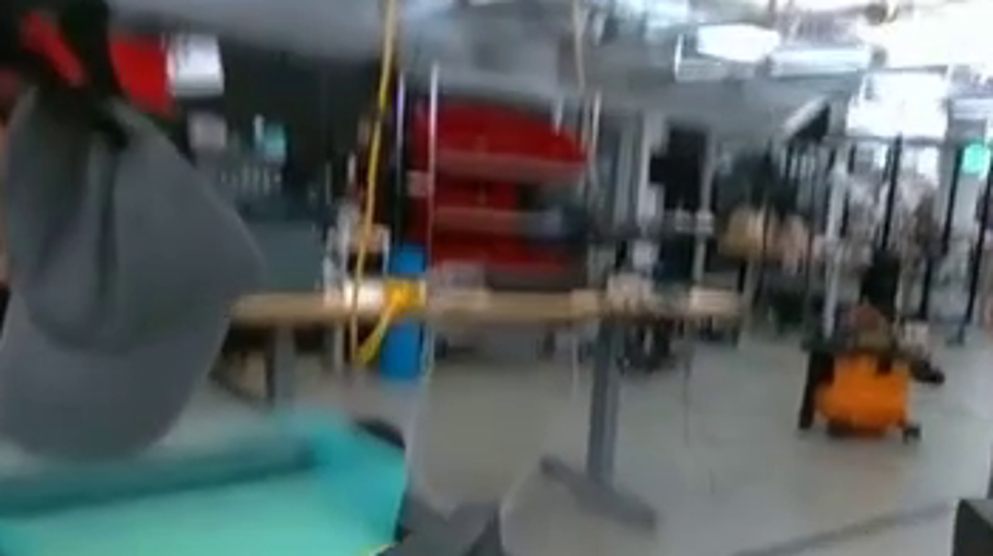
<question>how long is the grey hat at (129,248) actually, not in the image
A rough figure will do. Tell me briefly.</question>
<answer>My estimate is 22 centimetres.</answer>
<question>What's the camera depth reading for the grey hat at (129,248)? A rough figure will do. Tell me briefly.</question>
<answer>It's 54 centimetres away.</answer>
